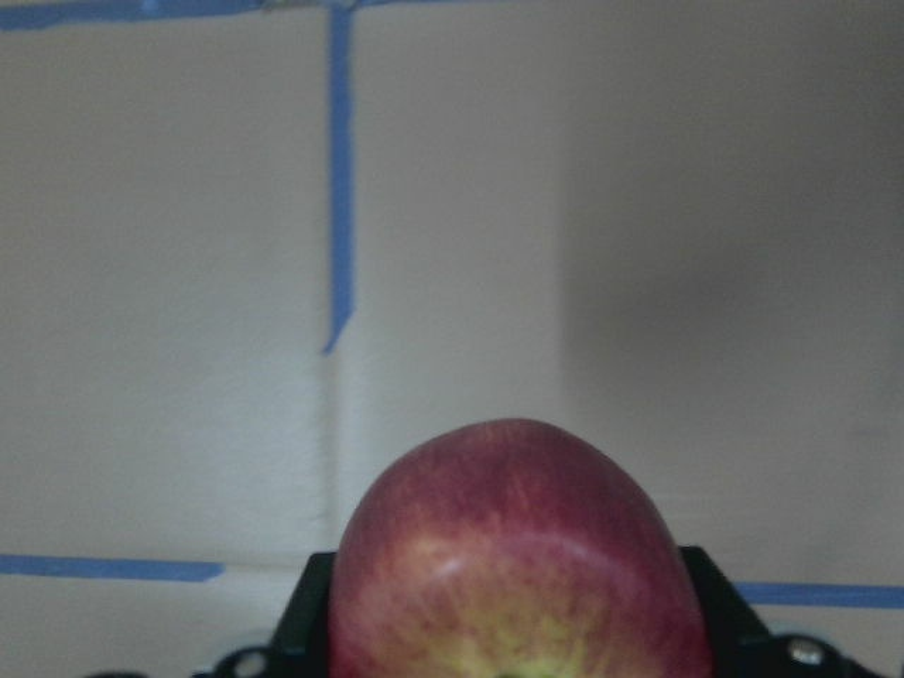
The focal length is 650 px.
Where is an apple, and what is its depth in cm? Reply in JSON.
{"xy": [503, 554], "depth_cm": 11.7}
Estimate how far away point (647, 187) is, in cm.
24.7
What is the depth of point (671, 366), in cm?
25.7
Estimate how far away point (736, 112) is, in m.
0.240
